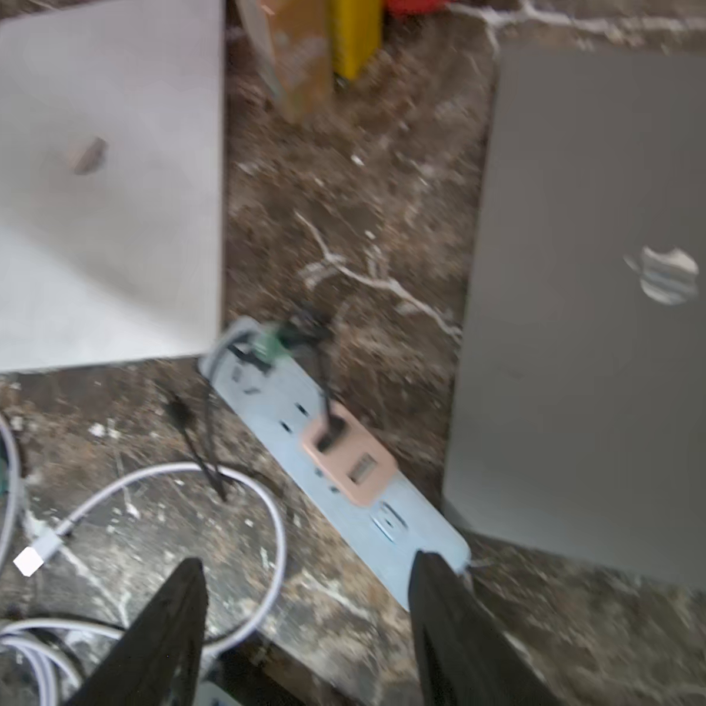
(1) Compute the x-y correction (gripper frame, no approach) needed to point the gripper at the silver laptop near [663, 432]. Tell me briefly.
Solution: Move the gripper 7.3 inches right and 1.6 inches down.
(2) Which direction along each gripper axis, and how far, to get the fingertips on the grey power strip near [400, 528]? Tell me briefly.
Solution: Move 1.8 inches right, 3.0 inches down and 3.1 inches forward.
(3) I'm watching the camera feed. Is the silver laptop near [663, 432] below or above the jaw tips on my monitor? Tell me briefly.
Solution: In the image, the silver laptop near [663, 432] is above the jaw tips.
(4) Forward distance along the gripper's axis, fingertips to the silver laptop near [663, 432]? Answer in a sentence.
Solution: The axial distance from the jaws to the silver laptop near [663, 432] is 4.2 inches.
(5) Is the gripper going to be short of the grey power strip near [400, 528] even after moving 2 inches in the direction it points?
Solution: yes
